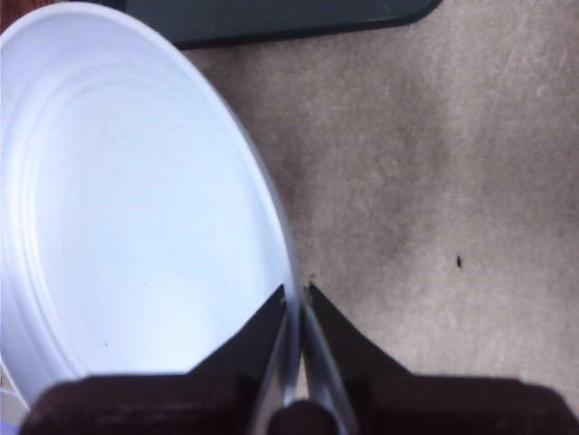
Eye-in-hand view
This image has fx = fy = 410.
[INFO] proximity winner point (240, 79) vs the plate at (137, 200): the plate at (137, 200)
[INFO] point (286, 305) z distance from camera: 11.3 cm
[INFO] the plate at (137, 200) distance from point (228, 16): 13.9 cm
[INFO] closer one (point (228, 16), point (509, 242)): point (509, 242)
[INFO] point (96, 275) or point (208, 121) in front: point (208, 121)
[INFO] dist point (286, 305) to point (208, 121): 7.3 cm
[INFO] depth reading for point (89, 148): 18.5 cm
